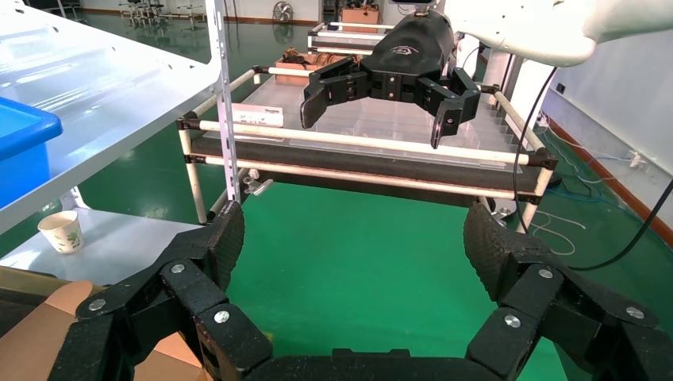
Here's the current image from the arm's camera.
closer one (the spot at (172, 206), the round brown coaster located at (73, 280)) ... Not in view
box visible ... Yes
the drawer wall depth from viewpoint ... No drawer wall in this image
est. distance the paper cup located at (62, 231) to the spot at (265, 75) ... 1.10 m
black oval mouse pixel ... Black oval mouse not visible
